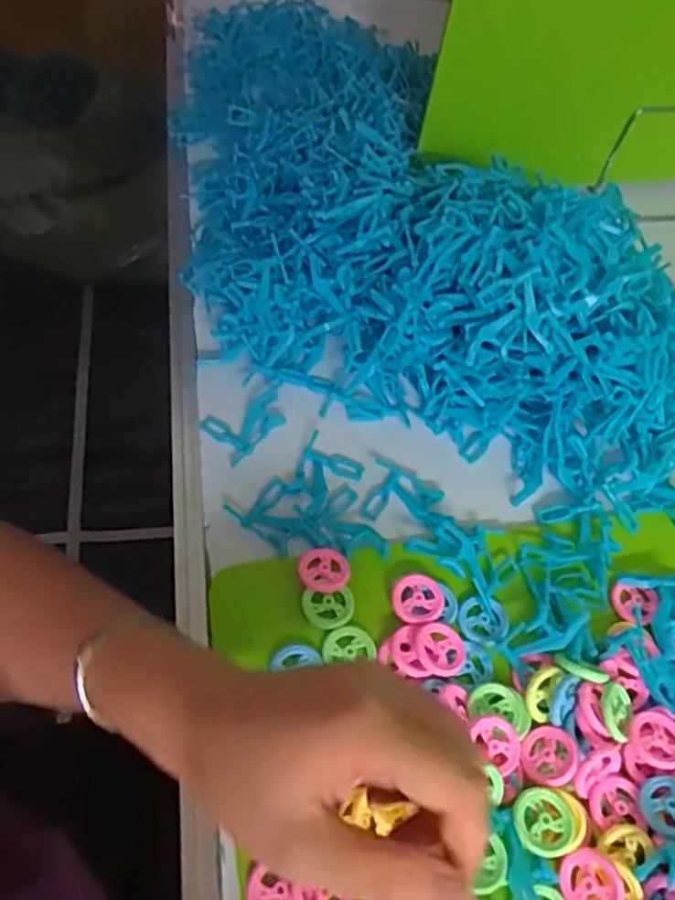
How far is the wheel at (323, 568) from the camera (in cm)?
41.6
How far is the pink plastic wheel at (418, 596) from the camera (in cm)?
40.9
